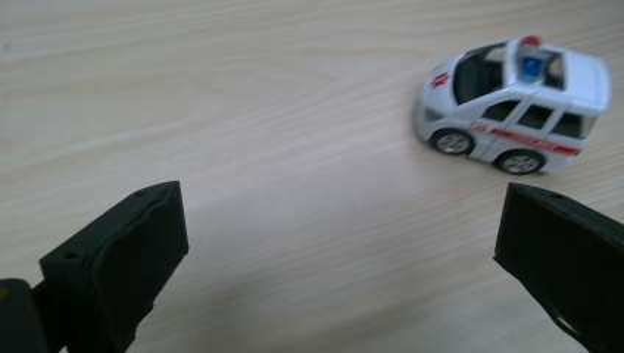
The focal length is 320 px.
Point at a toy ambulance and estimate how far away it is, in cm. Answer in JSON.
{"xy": [514, 99], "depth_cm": 11.4}
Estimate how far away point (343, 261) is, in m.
0.12
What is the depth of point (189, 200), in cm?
12.9
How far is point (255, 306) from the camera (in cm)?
11.2
